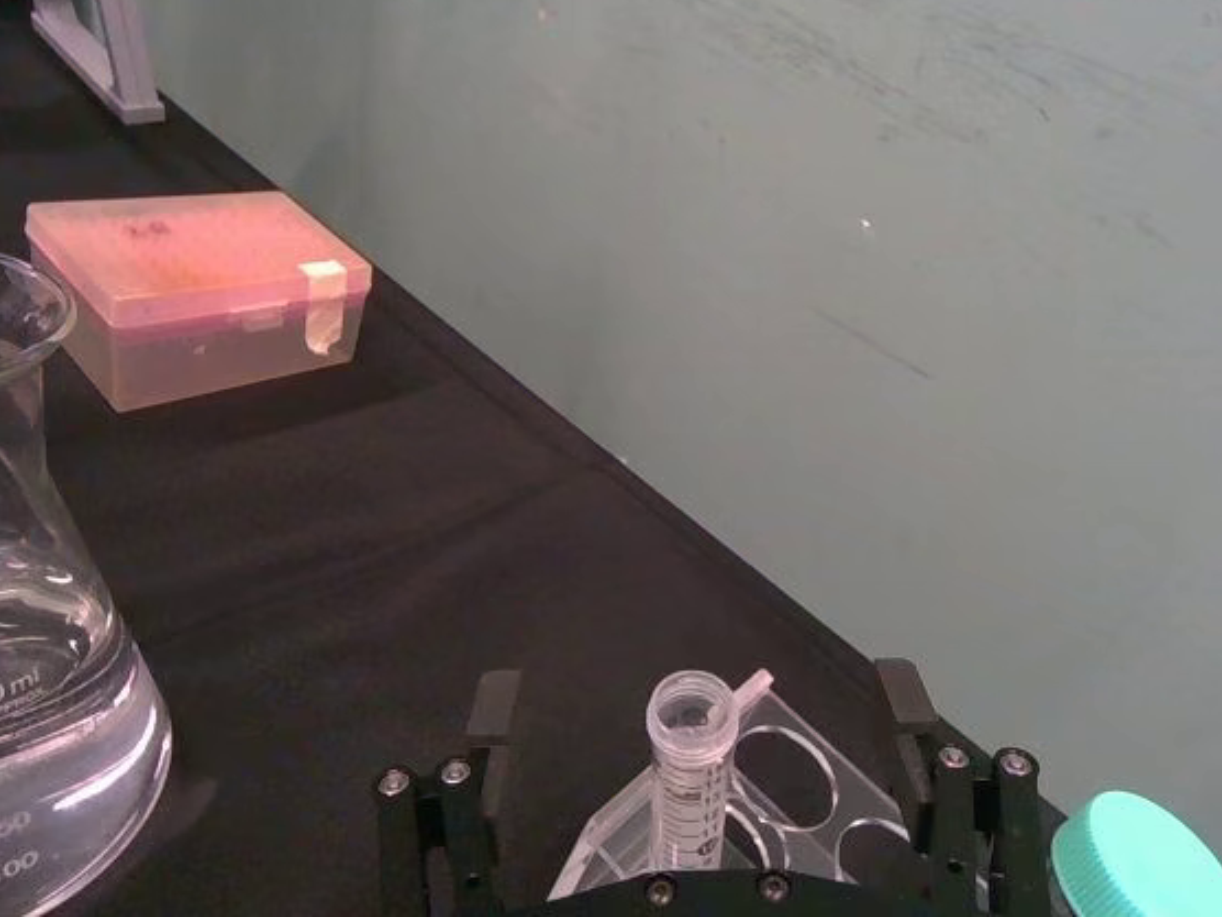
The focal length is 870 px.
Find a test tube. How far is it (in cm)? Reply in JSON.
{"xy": [691, 717], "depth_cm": 17.6}
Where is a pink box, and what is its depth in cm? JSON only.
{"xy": [207, 291], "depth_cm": 35.2}
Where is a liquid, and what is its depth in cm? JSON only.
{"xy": [64, 728], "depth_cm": 19.3}
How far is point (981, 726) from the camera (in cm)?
76.7
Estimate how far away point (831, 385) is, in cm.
76.2
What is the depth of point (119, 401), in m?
0.350
